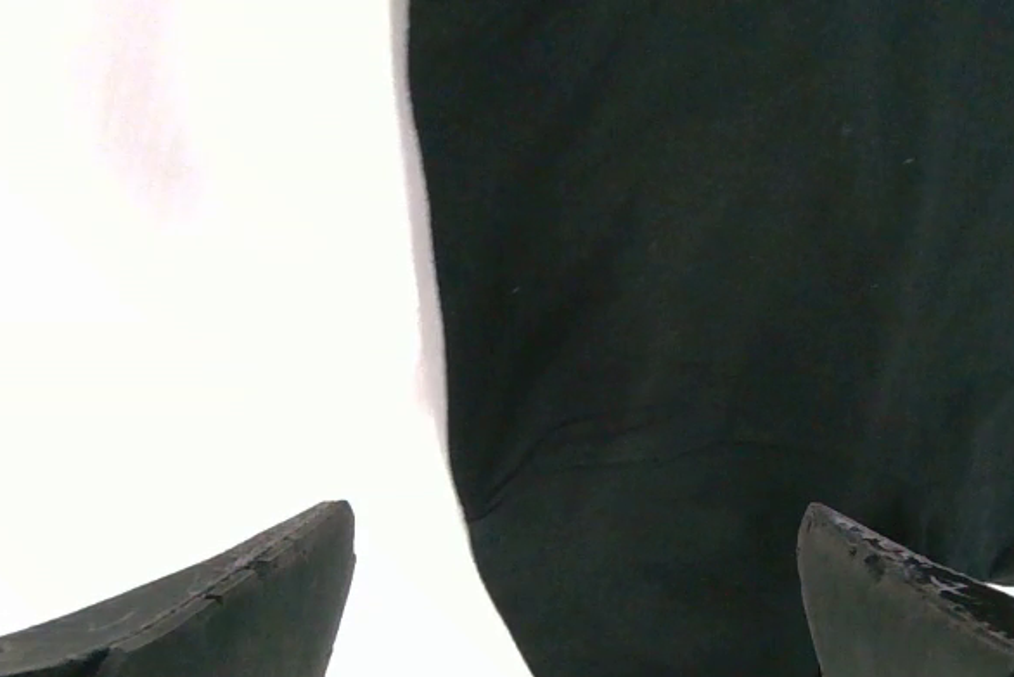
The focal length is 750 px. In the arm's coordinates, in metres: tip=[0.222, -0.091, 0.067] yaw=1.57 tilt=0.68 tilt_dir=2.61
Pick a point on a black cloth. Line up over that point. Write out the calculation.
Black cloth: pixel (879, 260)
Where the gripper would land: (485, 430)
Offset right in the picture: about 0.130 m
Offset up in the picture: about 0.042 m
Picture right, in the arm's axes = (cos(yaw), sin(yaw)) = (cos(1.57), sin(1.57)) = (0.001, 1.000)
Picture up, in the arm's axes = (-sin(yaw), cos(yaw)) = (-1.000, 0.001)
Move = offset right * picture right + offset up * picture up = 0.130 * (0.001, 1.000) + 0.042 * (-1.000, 0.001) = (-0.042, 0.130) m
Target = tip + move = (0.222, -0.091) + (-0.042, 0.130) = (0.180, 0.039) m
Distance to move = sqrt((-0.042)^2 + 0.130^2) = 0.137 m
Lined up to begin with (within 0.02 m)? 0.137 >= 0.02, so no
